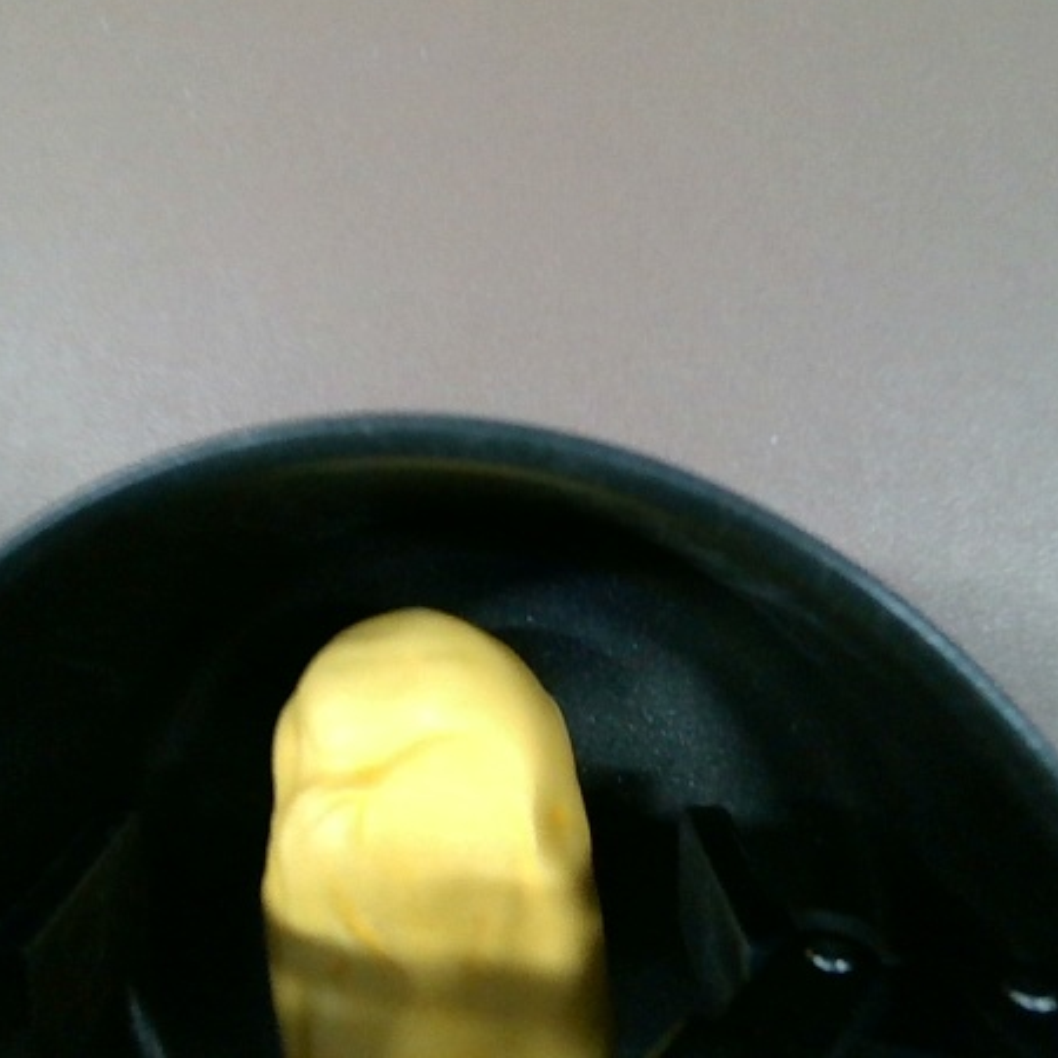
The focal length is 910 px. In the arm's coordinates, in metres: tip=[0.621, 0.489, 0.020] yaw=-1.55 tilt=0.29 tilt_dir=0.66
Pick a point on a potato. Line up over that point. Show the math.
Potato: at (419, 800)
Going straight down, the gripper lands at: (413, 828)
Offset right in the picture: about 0.009 m
Offset up in the picture: about 0.012 m
Picture right, in the arm's axes = (cos(yaw), sin(yaw)) = (cos(-1.55), sin(-1.55)) = (0.021, -1.000)
Picture up, in the arm's axes = (-sin(yaw), cos(yaw)) = (1.000, 0.021)
Move = offset right * picture right + offset up * picture up = 0.009 * (0.021, -1.000) + 0.012 * (1.000, 0.021) = (0.012, -0.009) m
Target = tip + move = (0.621, 0.489) + (0.012, -0.009) = (0.633, 0.480) m
Distance to move = sqrt(0.012^2 + (-0.009)^2) = 0.015 m
Lined up before the move (within 0.02 m)? 0.015 < 0.02, so yes
